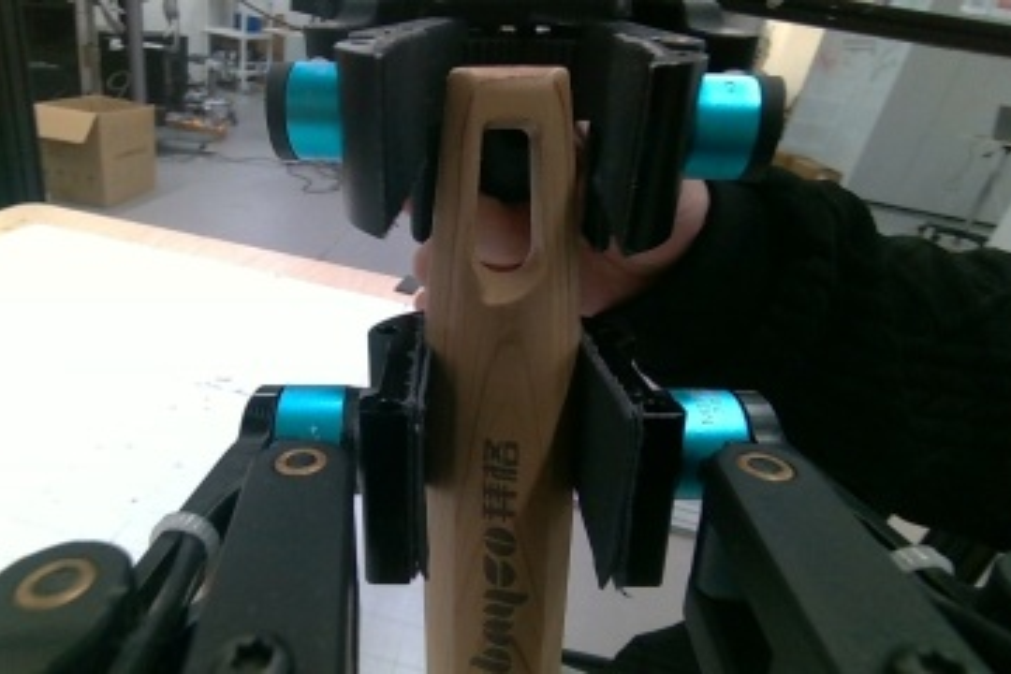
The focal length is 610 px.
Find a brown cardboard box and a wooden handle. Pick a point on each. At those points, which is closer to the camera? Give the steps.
Brown cardboard box: pixel (94, 127), depth ≈ 234.6 cm
Wooden handle: pixel (504, 315), depth ≈ 8.1 cm
Comparison: 8.1 < 234.6
Answer: wooden handle
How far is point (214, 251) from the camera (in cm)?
61.8
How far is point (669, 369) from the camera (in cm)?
24.6
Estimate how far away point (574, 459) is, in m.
0.090
